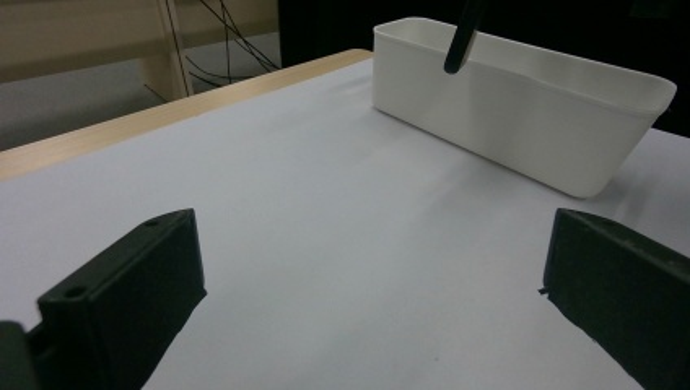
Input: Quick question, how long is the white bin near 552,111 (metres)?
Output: ~0.259 metres
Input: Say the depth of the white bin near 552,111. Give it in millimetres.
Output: ~303 millimetres
